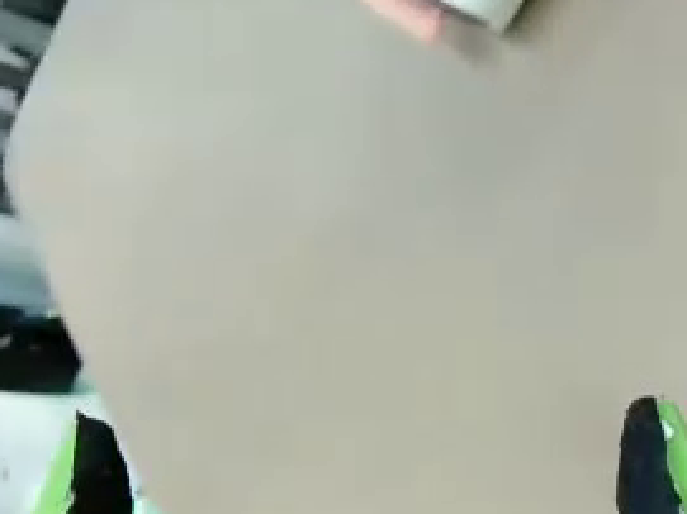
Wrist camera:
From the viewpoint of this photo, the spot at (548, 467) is 331 millimetres away.
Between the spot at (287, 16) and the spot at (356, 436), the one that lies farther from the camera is the spot at (287, 16).
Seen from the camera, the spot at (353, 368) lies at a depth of 417 millimetres.
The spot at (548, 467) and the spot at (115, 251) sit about 359 millimetres from each other.
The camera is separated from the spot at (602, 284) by 329 millimetres.
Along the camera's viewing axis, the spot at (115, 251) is 600 millimetres out.
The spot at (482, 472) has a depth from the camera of 353 millimetres.
